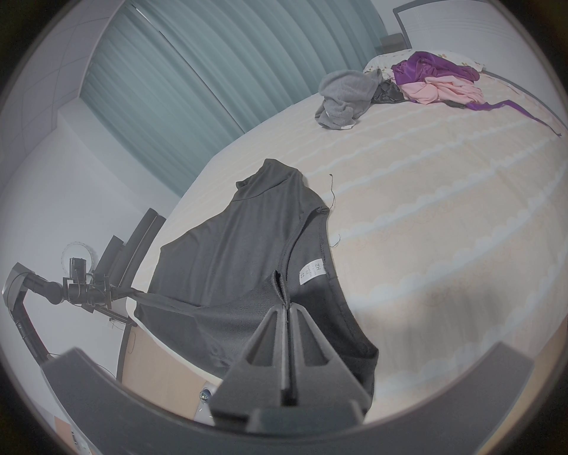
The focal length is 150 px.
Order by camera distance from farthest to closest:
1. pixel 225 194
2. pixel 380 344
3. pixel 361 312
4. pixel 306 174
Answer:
pixel 225 194
pixel 306 174
pixel 361 312
pixel 380 344

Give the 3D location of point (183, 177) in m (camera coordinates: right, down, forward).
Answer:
(-1.510, -0.745, 1.988)

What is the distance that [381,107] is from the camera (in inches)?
12.15

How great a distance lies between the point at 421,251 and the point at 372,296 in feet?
0.215

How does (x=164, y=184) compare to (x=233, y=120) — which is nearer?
(x=233, y=120)

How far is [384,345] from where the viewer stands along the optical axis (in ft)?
0.304

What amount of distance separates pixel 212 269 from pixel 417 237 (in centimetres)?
30.9

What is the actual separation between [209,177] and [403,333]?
0.940 meters

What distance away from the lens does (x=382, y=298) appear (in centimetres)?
11.6

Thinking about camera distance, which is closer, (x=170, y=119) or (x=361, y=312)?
(x=361, y=312)

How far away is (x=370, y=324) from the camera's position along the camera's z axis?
0.109 m

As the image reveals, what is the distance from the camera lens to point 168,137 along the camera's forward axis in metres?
1.473

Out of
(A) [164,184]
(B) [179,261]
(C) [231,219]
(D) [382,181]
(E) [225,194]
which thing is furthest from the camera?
(A) [164,184]

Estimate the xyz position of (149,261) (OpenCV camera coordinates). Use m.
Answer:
(-0.646, 0.162, 0.583)

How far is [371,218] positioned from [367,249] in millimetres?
42

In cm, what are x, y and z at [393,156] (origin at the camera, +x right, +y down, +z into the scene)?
(17.4, -11.2, 19.8)

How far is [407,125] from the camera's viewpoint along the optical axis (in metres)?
0.220

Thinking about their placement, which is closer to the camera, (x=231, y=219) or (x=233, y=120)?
(x=231, y=219)

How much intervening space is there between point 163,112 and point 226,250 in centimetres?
210.7

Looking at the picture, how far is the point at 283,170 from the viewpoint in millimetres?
324

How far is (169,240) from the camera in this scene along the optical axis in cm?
55.5

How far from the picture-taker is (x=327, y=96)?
1.052 feet

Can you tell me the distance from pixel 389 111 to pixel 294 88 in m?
1.289
